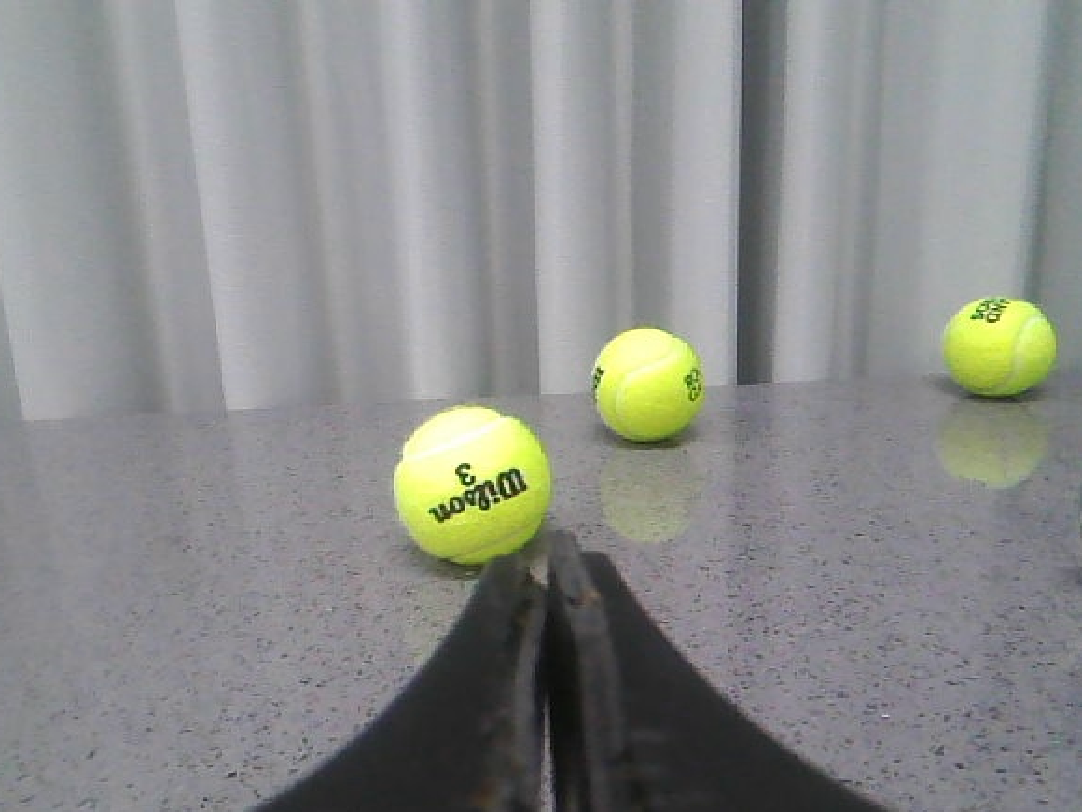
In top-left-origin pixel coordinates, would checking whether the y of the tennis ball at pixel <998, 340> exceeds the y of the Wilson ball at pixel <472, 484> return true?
no
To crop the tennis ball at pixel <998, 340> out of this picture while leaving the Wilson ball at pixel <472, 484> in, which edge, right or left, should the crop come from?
right
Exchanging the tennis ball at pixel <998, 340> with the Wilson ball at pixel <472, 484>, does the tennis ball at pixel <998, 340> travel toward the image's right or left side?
left
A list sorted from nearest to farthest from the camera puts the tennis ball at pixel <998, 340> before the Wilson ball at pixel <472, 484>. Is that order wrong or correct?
wrong
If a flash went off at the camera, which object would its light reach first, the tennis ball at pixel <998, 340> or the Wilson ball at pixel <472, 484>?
the Wilson ball
